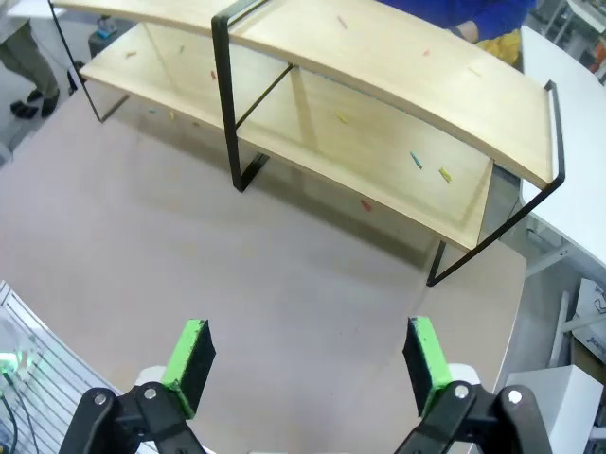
Checking: how far is the shelves at (379, 113) from the point at (79, 265) (metres)?
=> 0.616 metres.
Am I right that the point at (380, 190) is closer to the camera than the point at (110, 269), or not? Answer yes or no.
=> Yes.
camera to the shelves at (379, 113) distance pls
Give it in metres.
=> 0.544 metres.
How much distance separates the camera from the point at (418, 157) (metres)?
=> 0.512 metres.
